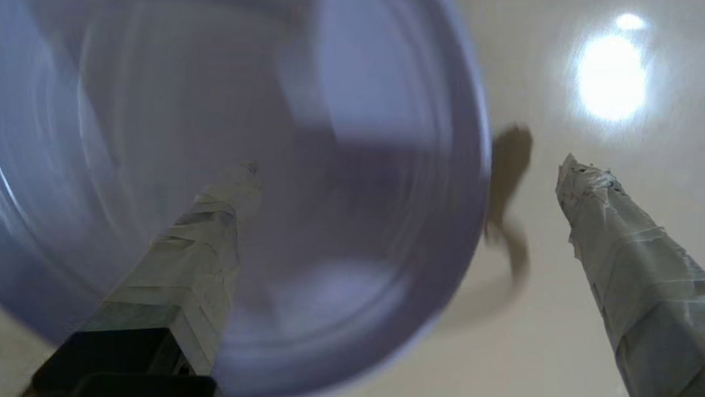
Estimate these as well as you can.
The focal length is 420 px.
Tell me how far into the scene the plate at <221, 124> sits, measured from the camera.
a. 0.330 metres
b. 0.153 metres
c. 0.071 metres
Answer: b.
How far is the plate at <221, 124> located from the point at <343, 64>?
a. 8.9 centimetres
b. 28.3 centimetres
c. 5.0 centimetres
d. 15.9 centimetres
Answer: c.
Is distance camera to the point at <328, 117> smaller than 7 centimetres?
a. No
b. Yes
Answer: a.
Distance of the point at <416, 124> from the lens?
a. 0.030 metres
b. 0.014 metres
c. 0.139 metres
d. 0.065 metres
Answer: c.
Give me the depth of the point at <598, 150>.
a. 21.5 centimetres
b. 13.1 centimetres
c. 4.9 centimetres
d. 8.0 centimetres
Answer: b.
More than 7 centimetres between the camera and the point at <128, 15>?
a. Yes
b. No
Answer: a.
